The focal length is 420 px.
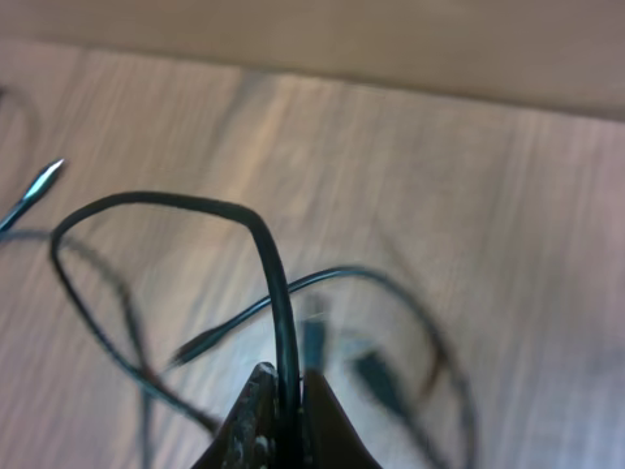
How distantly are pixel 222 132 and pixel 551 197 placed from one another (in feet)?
0.61

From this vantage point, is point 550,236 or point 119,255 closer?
point 550,236

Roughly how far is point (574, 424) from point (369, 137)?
0.17m

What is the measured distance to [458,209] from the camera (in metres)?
0.22

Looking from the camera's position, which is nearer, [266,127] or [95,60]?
[266,127]

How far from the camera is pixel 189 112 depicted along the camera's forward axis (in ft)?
0.87

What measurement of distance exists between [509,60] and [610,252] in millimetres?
104

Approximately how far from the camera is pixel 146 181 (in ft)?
0.85

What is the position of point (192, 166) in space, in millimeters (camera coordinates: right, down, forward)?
(-74, -42, 257)

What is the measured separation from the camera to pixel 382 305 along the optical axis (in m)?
0.22

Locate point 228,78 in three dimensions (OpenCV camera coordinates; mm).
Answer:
(-54, -99, 266)

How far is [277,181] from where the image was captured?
245 millimetres

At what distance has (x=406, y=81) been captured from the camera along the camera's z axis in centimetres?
23.4

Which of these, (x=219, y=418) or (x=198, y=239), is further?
(x=198, y=239)

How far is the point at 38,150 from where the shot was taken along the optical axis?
0.28 meters

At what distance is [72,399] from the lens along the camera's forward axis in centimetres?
23.8

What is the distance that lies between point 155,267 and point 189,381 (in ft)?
0.22
